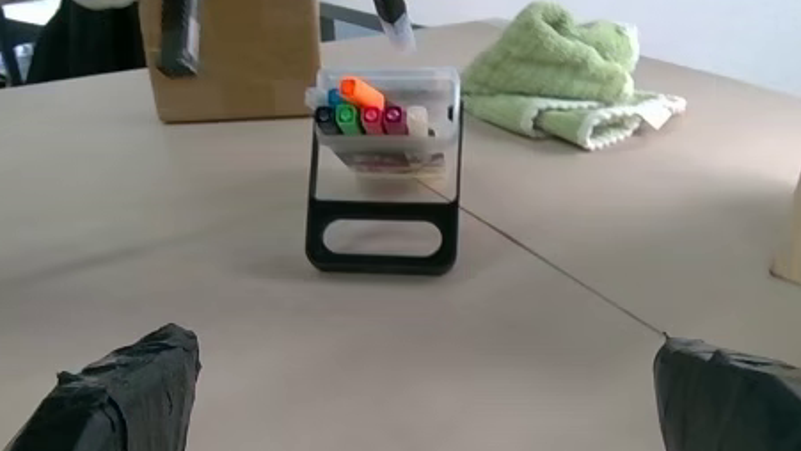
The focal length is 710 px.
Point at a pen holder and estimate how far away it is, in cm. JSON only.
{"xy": [379, 181], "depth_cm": 39.7}
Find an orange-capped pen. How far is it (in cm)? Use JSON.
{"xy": [357, 93], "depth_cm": 32.1}
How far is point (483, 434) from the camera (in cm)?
24.8
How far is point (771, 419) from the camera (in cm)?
7.2
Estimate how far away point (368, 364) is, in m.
0.286
